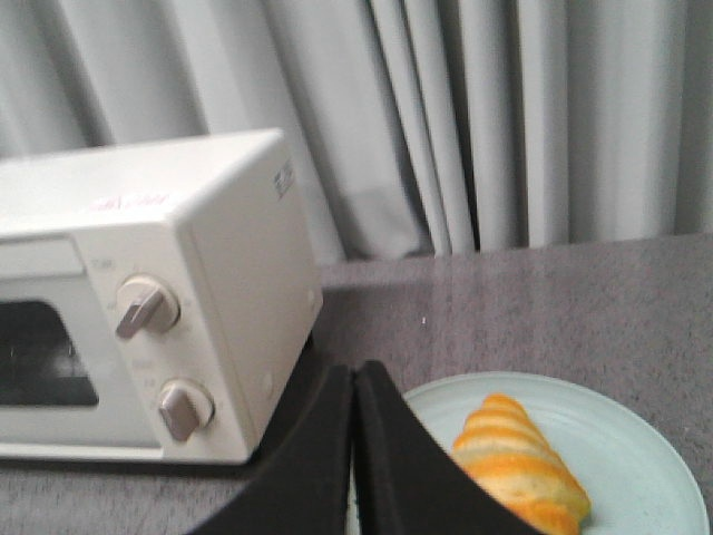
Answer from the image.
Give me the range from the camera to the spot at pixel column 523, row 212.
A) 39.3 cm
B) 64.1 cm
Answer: B)
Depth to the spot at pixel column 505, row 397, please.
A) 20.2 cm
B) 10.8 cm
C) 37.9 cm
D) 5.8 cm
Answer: C)
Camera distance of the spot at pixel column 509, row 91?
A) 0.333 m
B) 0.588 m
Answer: B)
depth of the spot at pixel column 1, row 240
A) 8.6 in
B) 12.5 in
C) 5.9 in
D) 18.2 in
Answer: B)
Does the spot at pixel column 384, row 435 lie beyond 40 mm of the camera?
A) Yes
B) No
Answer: A)
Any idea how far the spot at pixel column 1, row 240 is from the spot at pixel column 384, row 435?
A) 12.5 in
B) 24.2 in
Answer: A)
